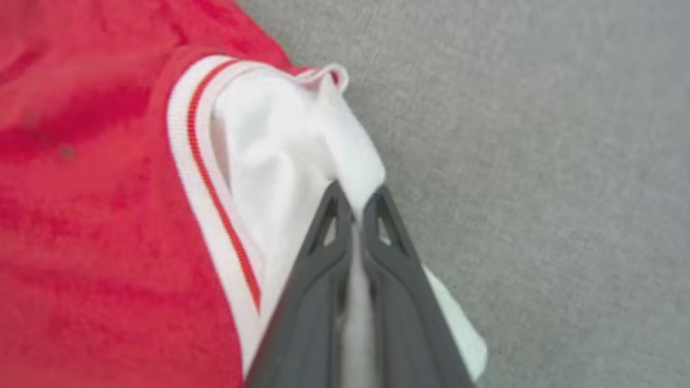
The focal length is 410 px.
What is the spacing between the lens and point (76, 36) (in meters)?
0.162

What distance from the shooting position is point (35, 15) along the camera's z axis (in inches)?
6.36

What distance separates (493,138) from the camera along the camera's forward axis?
7.32 inches

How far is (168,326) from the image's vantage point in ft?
0.503

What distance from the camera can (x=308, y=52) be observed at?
0.176 metres

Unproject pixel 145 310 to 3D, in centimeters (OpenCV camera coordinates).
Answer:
(-7.3, 4.3, 15.3)

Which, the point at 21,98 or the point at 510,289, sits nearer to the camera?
the point at 21,98

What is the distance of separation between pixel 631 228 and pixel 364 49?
155 millimetres

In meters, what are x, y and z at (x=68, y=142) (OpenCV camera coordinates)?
(-0.106, -0.020, 0.156)

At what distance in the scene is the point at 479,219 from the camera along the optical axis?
0.596 feet

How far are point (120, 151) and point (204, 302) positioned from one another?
6.7 centimetres

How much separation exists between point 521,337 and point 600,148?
0.325 ft

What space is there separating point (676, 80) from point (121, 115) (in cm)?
27.4

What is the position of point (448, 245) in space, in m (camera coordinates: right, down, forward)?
(0.045, 0.022, 0.178)

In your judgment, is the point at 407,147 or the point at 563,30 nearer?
the point at 407,147

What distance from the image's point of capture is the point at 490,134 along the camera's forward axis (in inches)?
7.32

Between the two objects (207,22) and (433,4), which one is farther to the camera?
(433,4)

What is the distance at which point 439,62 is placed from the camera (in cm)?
18.6

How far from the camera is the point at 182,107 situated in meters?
0.151

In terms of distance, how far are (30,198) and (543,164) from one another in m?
0.216

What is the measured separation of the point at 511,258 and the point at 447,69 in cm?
9.1
